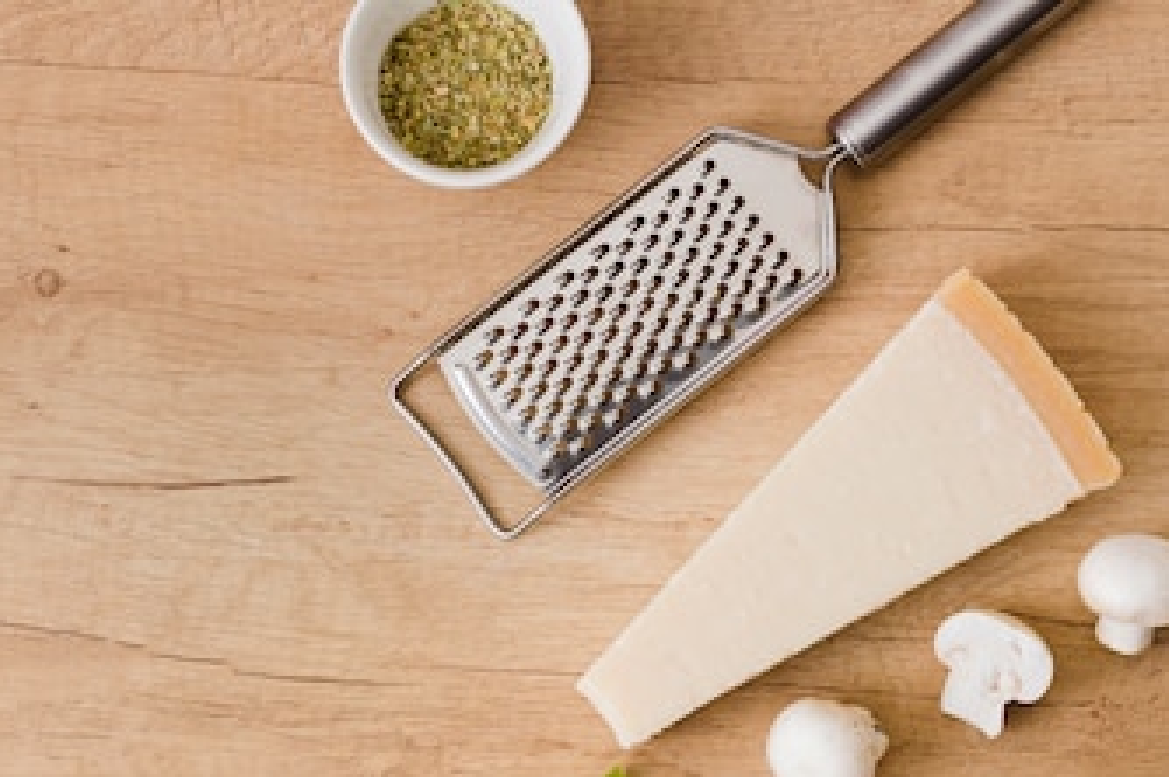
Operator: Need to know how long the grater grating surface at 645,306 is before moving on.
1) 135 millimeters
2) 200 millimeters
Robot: 1
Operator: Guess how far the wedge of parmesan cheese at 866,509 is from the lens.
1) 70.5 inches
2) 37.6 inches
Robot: 2
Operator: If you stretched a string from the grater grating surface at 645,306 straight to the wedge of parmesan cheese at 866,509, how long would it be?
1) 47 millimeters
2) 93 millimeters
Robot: 2
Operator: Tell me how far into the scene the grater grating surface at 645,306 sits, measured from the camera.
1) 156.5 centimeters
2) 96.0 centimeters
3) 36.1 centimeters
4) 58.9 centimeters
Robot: 2
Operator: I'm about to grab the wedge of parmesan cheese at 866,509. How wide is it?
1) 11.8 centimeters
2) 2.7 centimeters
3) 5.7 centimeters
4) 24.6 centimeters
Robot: 3
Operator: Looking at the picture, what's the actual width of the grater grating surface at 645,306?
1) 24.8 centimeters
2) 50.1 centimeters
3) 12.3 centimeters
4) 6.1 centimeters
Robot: 4
